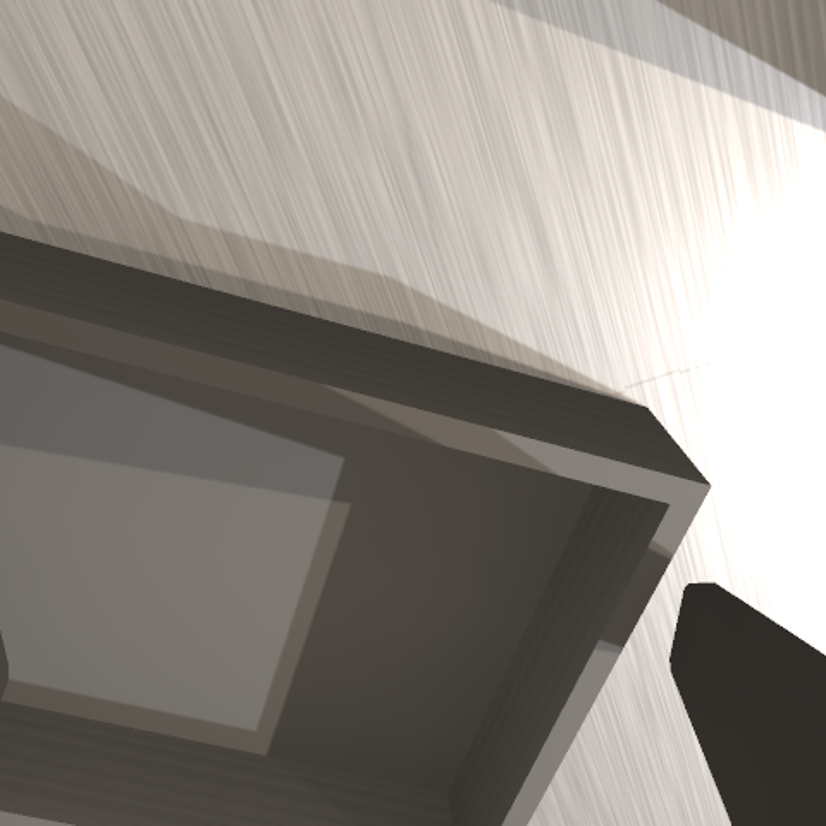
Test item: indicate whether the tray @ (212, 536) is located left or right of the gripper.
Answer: left
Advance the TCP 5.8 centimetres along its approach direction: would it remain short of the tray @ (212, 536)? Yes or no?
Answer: no
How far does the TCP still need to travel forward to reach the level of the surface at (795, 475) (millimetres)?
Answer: 26 millimetres
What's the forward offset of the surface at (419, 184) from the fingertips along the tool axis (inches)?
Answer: 1.1 inches
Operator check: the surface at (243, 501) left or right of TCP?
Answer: left
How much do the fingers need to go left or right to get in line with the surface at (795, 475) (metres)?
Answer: right 0.076 metres
